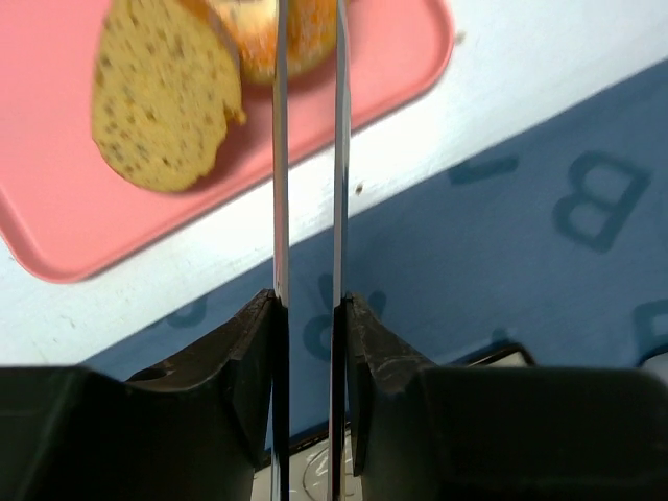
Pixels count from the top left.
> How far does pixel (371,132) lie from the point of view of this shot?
Approx. 9.9 in.
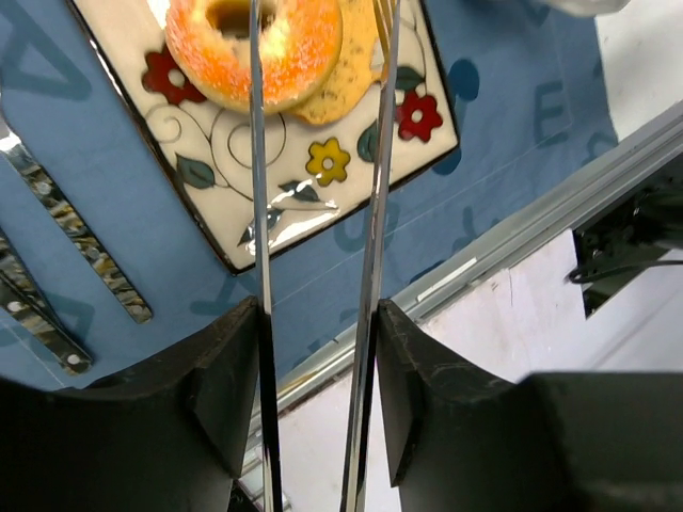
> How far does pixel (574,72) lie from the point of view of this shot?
Approx. 15.5 in.
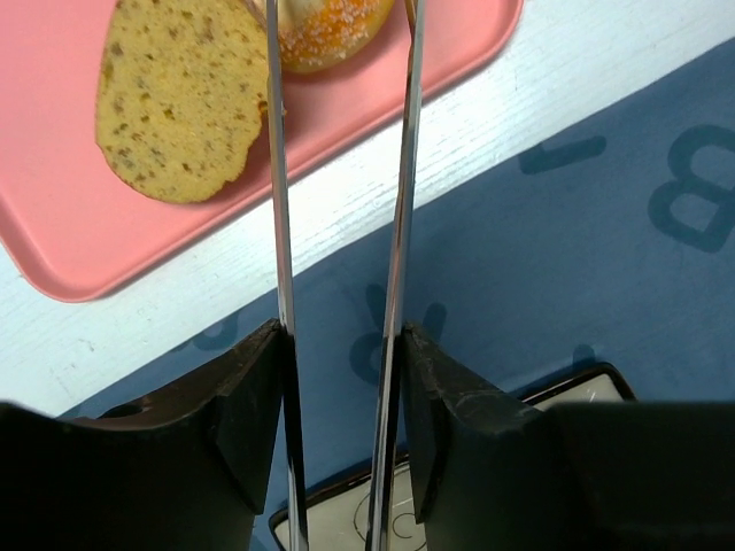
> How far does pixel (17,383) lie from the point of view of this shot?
Approx. 11.1 in.
